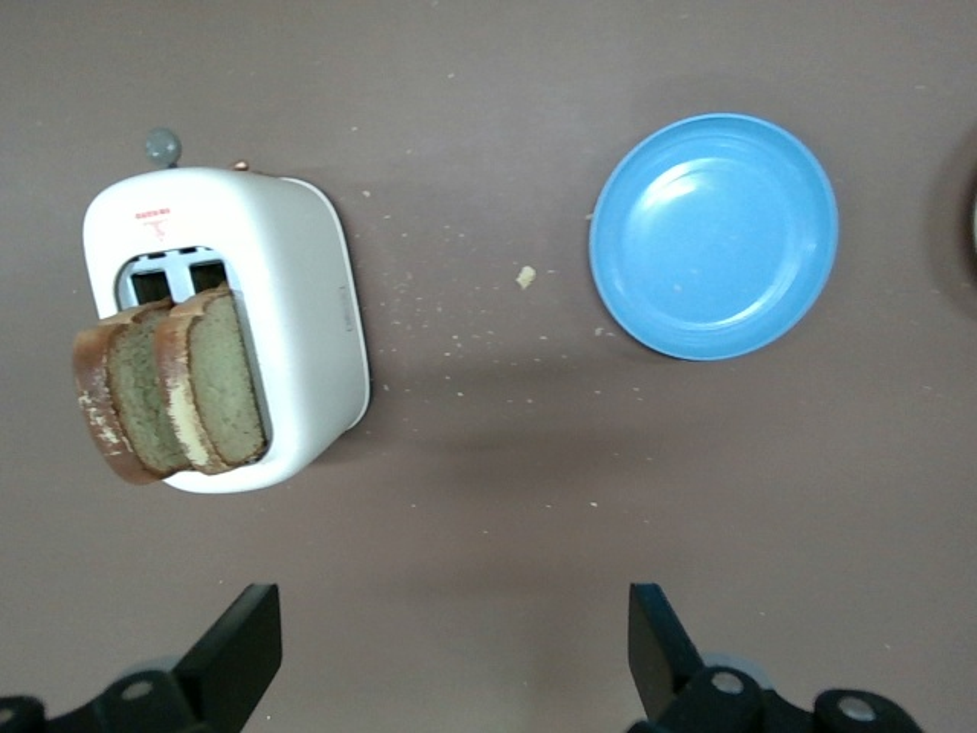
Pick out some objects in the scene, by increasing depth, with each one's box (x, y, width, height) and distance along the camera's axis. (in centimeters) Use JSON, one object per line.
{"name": "bread slice", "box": [73, 299, 116, 185], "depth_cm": 33.2}
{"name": "bread slice", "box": [154, 284, 113, 191], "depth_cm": 34.5}
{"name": "white toaster", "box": [84, 168, 285, 325], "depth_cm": 39.4}
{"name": "blue plate", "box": [591, 115, 247, 245], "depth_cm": 49.7}

